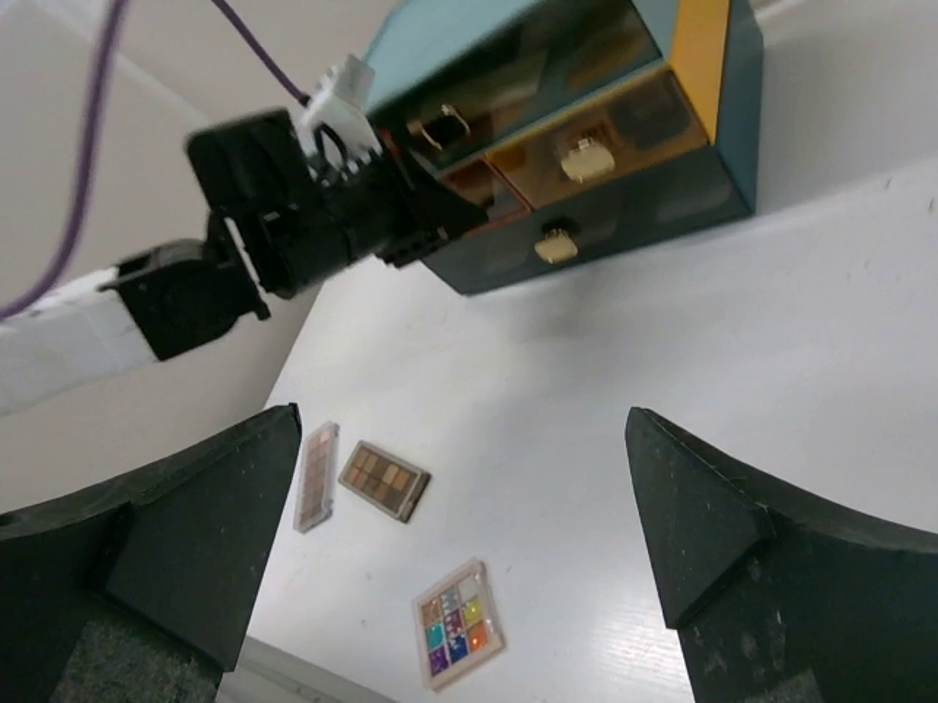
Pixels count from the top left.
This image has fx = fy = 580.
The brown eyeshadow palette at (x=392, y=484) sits 44 cm from the gripper's fingertips.
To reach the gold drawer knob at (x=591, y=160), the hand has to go right.
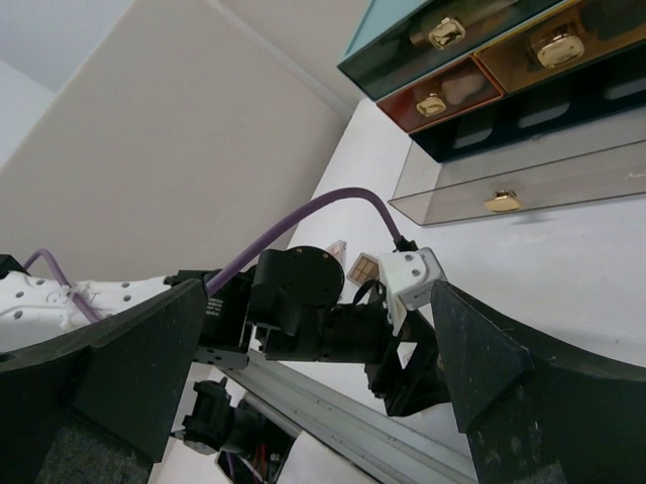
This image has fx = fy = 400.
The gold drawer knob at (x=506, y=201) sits 36 cm from the gripper's fingertips.
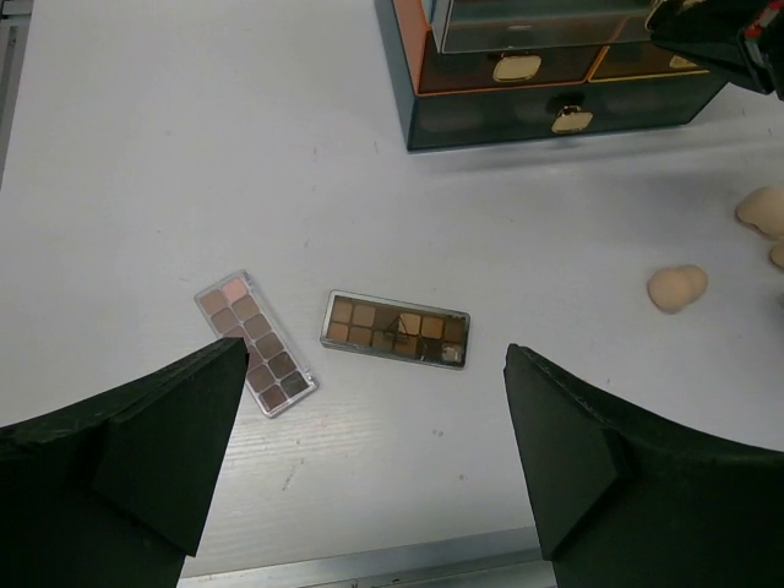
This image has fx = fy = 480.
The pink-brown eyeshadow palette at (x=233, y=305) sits 31 cm from the gripper's fingertips.
